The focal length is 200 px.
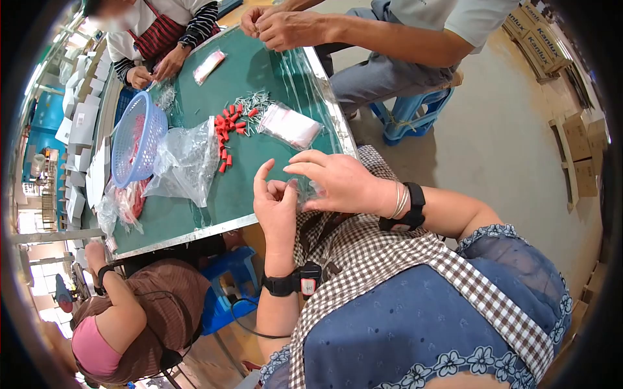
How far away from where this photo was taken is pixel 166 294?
0.495m

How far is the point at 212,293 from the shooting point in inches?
28.52

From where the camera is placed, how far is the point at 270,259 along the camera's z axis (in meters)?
0.298

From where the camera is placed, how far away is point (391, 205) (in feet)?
0.922

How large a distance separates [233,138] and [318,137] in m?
0.190

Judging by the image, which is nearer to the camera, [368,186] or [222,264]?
[368,186]

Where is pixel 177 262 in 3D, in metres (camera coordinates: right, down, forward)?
(-0.516, 0.265, 0.607)

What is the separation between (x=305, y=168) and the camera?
10.63 inches

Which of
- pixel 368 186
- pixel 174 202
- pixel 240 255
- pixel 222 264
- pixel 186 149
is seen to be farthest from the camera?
pixel 240 255

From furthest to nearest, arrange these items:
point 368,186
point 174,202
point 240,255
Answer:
point 240,255, point 174,202, point 368,186

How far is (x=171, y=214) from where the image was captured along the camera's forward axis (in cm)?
43.7

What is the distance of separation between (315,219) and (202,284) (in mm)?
515

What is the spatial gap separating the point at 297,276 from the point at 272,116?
30.2 centimetres

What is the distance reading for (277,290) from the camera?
29.4 cm

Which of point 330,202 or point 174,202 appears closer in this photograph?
point 330,202

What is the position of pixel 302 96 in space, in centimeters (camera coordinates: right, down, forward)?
(-1.8, -20.2, 37.8)

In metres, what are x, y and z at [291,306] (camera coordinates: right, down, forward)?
(-0.034, 0.196, 0.306)

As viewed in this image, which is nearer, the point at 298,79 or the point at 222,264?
the point at 298,79

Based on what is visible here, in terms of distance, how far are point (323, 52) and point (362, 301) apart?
2.705ft

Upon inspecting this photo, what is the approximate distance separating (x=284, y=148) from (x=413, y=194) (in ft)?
0.812

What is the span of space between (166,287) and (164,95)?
0.639m

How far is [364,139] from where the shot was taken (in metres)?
1.077

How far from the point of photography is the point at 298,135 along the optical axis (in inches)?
13.93
